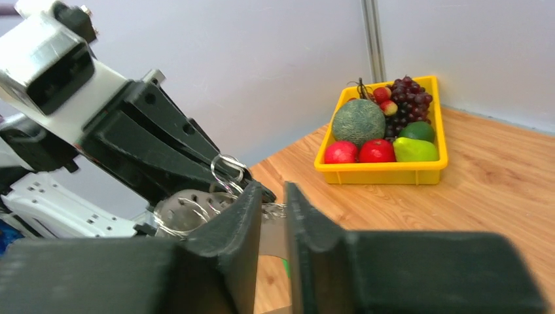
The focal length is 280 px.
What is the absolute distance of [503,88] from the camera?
597 millimetres

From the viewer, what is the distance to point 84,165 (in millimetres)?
653

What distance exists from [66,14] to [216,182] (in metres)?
0.129

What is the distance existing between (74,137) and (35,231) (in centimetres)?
65.8

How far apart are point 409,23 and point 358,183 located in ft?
1.503

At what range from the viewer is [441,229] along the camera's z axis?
454 mm

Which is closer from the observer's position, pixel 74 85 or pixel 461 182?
pixel 74 85

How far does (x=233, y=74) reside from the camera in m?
0.717

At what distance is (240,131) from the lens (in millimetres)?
783

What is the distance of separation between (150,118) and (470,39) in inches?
27.61

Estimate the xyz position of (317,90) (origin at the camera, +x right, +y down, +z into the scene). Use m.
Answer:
(0.129, -0.194, 0.840)

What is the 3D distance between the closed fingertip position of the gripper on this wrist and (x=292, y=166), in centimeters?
57.8

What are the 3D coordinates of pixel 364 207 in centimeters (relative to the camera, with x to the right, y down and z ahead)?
(17.3, 10.0, 54.3)

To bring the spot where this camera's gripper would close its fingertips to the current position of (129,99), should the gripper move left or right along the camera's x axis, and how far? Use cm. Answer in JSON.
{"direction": "left", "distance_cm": 8.9}

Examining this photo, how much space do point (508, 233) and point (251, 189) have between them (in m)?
0.472

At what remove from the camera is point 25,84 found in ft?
0.444

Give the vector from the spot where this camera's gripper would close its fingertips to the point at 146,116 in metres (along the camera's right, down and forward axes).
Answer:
(-0.079, -0.044, 0.036)

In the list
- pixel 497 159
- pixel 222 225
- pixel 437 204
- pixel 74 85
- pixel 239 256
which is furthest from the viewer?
pixel 497 159

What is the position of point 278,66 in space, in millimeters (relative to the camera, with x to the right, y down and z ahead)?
(10, -241, 759)

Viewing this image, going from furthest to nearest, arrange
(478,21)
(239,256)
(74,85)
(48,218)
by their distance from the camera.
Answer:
1. (478,21)
2. (48,218)
3. (74,85)
4. (239,256)

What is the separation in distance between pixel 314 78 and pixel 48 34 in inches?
28.94

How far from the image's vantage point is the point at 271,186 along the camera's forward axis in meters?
0.688

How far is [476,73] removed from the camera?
2.082 feet

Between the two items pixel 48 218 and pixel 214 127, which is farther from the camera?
pixel 214 127

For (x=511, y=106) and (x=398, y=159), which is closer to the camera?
(x=398, y=159)

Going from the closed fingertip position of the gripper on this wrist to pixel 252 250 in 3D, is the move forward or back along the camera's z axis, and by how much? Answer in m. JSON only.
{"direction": "back", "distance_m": 0.064}

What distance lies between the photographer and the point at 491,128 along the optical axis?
600mm
